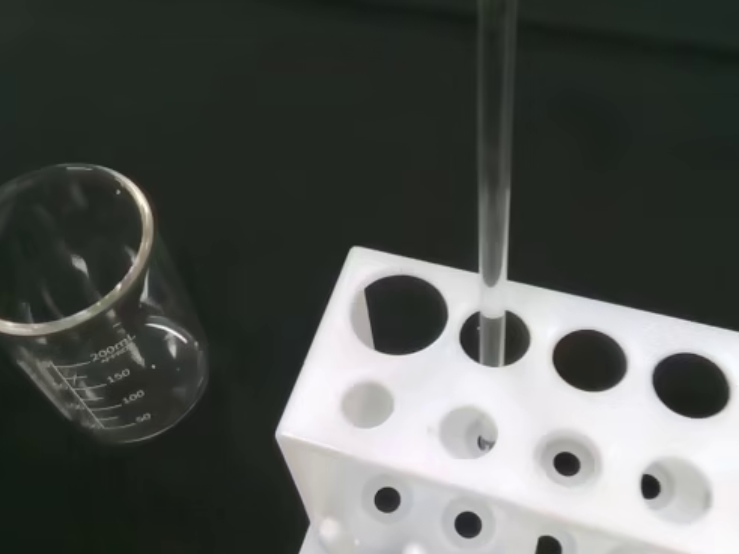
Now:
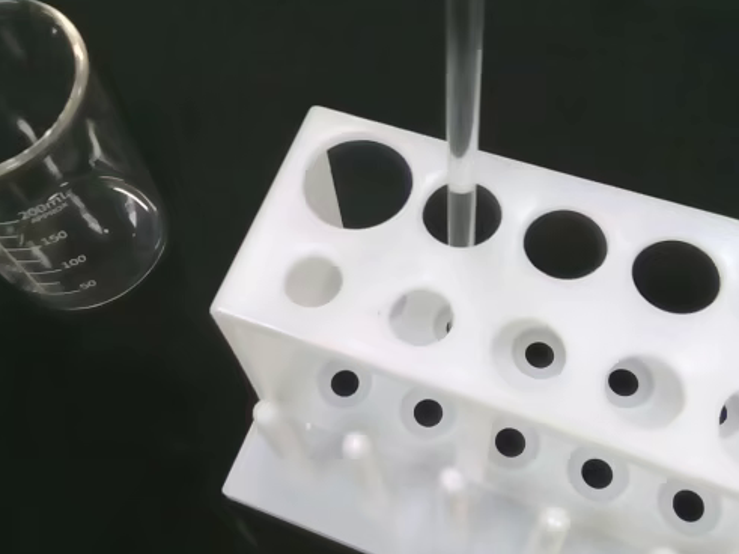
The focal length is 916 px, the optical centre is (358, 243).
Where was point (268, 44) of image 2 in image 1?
[292, 187]
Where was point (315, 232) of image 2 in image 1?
[364, 359]
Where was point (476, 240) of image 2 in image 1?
[506, 359]
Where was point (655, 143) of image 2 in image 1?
[652, 262]
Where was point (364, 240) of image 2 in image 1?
[410, 364]
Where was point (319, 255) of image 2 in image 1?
[371, 379]
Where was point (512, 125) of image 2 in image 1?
[521, 251]
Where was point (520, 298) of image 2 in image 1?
[554, 411]
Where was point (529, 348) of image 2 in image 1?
[556, 458]
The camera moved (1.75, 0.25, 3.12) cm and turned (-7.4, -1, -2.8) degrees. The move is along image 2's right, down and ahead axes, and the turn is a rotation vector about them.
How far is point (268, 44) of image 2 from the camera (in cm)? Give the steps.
Match in image 1: (292, 187)
Lens distortion: small
With the camera's turn undone = (292, 187) rotated by (7.4, 1, 2.8) degrees = (313, 64)
Shift in x = 313 - 268 = 45 px
Pixels from centre = 313 - 358 = -45 px
Depth = (focal length * move right - pixels from centre * move ahead) / shift = (916 * 1.75 - (-45) * 3.12) / 45 = (1603 - (-140.4)) / 45 = 1743.4 / 45 = 38.7 cm
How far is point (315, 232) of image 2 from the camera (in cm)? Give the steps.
Match in image 1: (364, 359)
Lens distortion: small
With the camera's turn undone = (364, 359) rotated by (7.4, 1, 2.8) degrees = (377, 241)
Shift in x = 377 - 315 = 62 px
Pixels from centre = 377 - 358 = 19 px
Depth = (focal length * move right - pixels from centre * move ahead) / shift = (916 * 1.75 - 19 * 3.12) / 62 = (1603 - 59.28) / 62 = 1543.72 / 62 = 24.9 cm
